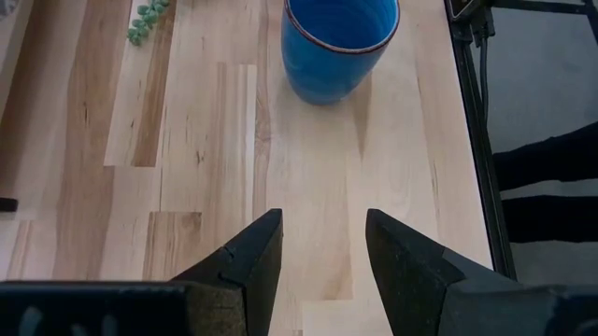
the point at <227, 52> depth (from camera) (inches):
12
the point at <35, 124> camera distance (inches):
10
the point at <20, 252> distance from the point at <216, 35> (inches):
10
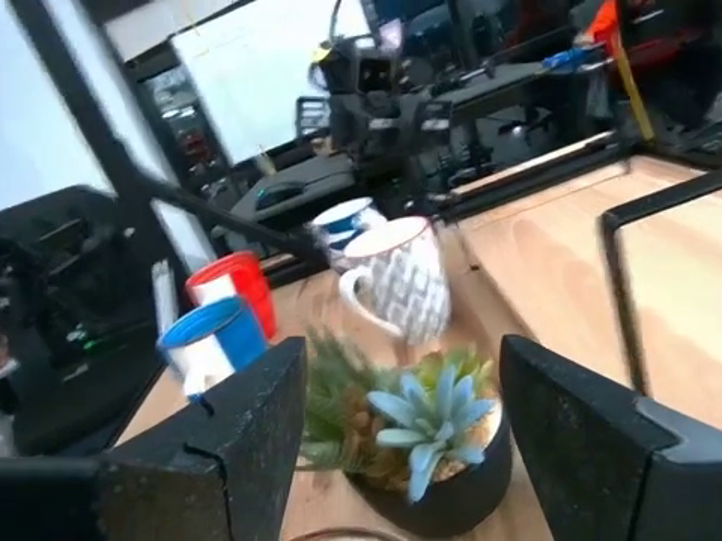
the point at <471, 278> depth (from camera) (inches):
22
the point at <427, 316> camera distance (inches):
18
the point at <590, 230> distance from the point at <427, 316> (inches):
7
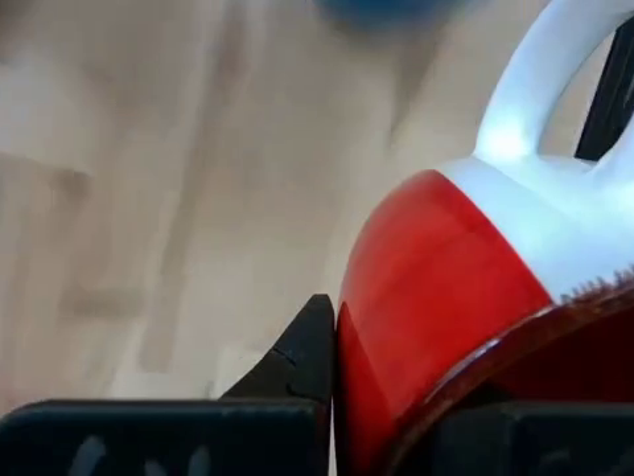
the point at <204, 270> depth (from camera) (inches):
9
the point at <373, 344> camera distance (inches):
3
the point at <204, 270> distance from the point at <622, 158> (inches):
8
